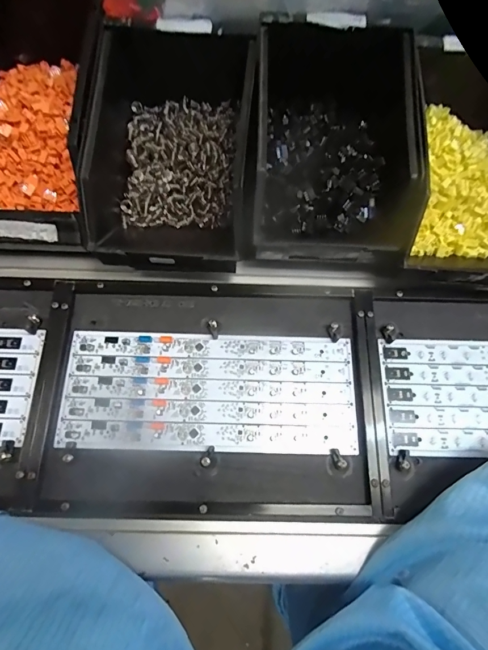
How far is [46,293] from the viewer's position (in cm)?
40.3

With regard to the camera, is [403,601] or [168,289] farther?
[168,289]

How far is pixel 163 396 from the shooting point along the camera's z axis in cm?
37.8

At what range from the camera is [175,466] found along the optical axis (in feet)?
1.165

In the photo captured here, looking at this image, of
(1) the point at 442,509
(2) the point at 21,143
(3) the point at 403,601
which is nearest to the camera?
(3) the point at 403,601

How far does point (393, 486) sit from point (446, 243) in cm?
25.2

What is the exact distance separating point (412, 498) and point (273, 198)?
1.068 feet

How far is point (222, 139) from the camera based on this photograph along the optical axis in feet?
1.382

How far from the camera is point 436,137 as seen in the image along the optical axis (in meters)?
0.382

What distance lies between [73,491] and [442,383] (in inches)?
15.03

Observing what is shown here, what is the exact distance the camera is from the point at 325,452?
364mm

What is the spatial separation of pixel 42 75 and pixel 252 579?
0.569 meters

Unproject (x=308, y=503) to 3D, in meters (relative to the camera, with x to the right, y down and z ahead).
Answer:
(0.060, 0.166, 0.341)

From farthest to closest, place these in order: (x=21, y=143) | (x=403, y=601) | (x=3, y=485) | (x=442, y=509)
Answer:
(x=21, y=143), (x=3, y=485), (x=442, y=509), (x=403, y=601)

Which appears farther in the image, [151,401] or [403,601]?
[151,401]

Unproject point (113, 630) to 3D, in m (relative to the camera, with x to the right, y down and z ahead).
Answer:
(-0.087, 0.204, 0.245)

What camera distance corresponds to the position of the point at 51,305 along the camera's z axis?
0.397 metres

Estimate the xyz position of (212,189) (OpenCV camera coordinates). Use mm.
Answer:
(-37, -161, 434)

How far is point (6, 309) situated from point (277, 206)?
0.315 metres

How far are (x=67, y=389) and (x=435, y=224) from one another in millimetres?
422

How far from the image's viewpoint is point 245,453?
36.2 centimetres

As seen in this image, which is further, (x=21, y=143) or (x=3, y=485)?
(x=21, y=143)

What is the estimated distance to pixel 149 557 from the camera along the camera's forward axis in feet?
1.063
